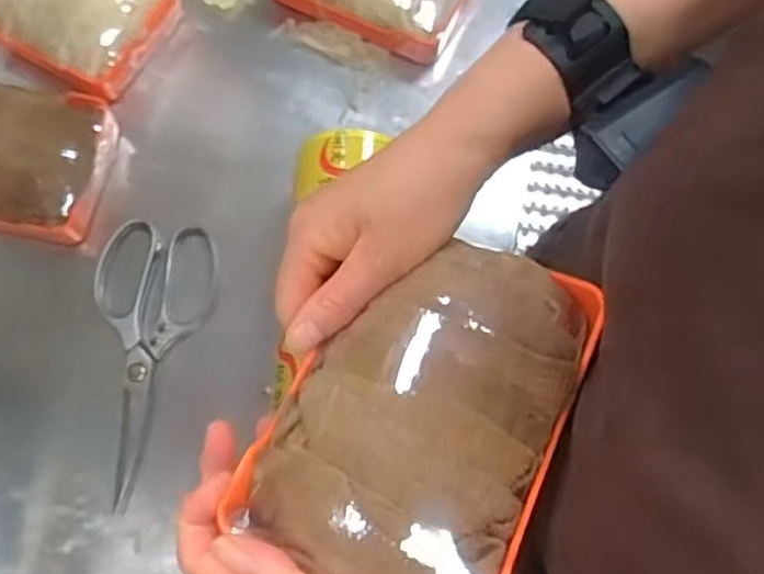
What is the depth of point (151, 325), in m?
0.54
